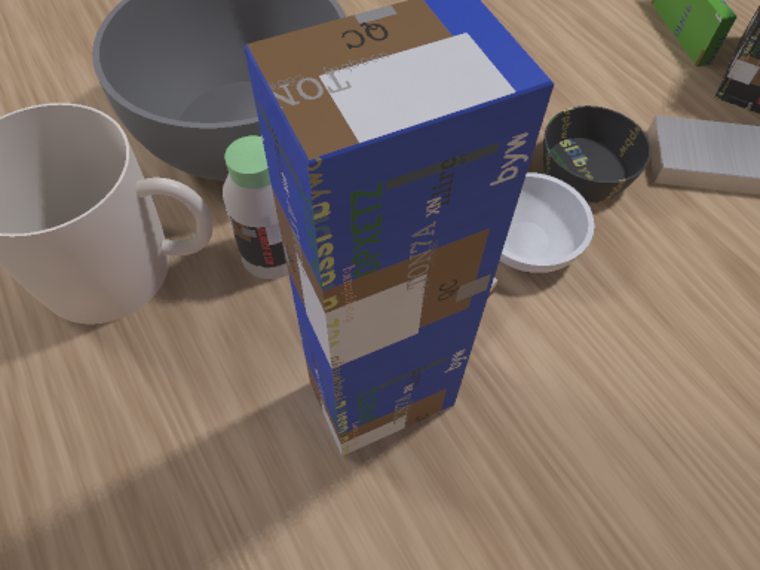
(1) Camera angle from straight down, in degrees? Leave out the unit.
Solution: 32
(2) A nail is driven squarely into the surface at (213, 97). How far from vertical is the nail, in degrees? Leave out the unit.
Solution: 2
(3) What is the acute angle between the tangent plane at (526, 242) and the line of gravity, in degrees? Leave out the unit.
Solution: 90
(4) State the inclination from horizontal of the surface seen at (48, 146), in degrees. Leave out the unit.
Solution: 89
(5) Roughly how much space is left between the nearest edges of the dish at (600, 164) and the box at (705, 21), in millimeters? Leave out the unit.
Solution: 134
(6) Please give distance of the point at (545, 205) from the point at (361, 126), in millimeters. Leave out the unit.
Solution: 327
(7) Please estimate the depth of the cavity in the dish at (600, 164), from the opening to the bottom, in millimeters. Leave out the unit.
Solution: 28
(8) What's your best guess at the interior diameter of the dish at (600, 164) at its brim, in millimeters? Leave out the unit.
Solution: 76
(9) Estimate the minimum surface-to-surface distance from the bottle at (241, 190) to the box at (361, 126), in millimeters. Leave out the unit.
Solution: 82
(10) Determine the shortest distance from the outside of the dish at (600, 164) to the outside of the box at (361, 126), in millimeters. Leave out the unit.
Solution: 165
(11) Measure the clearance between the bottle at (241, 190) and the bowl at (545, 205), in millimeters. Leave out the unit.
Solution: 122
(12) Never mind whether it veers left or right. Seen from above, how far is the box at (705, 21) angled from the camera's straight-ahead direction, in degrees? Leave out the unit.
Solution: 13
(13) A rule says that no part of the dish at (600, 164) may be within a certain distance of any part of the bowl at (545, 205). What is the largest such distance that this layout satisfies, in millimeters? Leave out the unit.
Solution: 8
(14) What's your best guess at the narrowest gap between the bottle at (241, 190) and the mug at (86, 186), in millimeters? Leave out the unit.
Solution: 10
